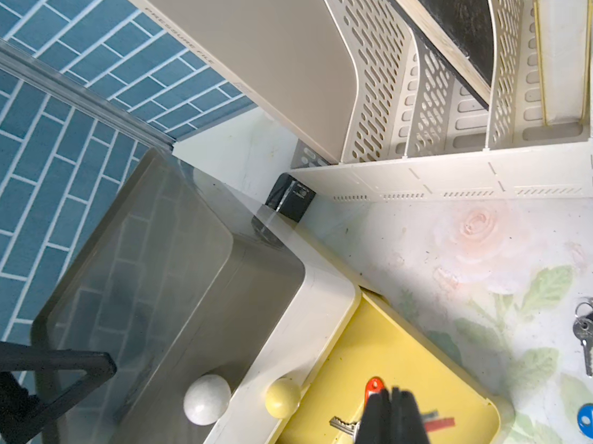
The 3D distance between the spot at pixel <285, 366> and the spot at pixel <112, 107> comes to 29.1 inches.
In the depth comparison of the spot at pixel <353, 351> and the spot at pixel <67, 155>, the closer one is the spot at pixel <353, 351>.
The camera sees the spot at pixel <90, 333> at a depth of 13.7 inches.
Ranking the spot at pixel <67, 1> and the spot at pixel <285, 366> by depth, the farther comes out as the spot at pixel <67, 1>.
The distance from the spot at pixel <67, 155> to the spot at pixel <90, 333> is 22.9 inches.
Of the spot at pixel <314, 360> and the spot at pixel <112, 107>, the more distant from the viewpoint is the spot at pixel <112, 107>.
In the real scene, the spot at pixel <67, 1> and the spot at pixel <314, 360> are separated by 25.0 inches, point to point.
